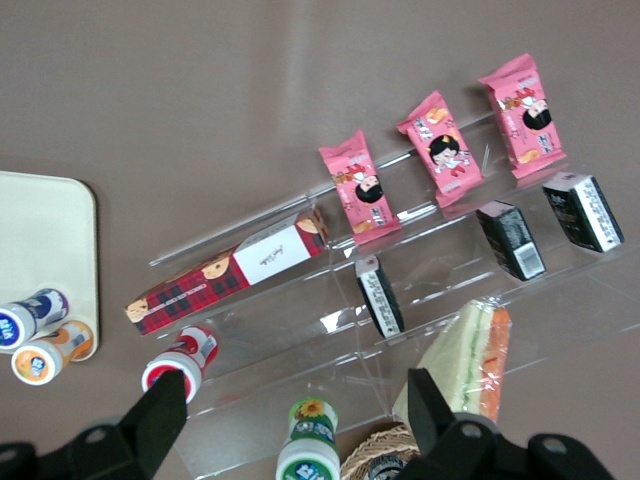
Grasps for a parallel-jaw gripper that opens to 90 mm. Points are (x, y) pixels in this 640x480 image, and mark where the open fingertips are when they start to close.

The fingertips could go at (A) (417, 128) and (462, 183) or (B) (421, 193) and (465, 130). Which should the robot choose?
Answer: B

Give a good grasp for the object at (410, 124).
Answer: [[411, 166], [463, 135]]

